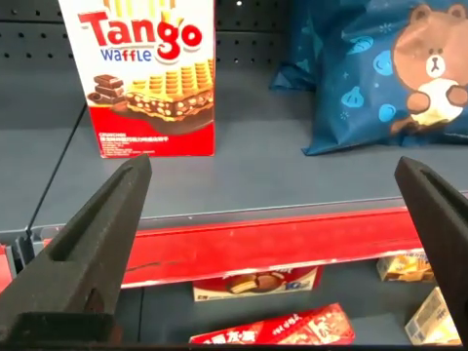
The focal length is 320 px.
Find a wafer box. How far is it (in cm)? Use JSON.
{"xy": [150, 79], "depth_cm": 23.2}
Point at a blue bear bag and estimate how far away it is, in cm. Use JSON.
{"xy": [410, 79], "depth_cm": 26.2}
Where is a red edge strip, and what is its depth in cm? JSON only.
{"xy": [283, 239], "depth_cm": 23.5}
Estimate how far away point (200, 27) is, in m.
0.215
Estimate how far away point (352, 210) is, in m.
0.246
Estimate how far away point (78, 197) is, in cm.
23.0
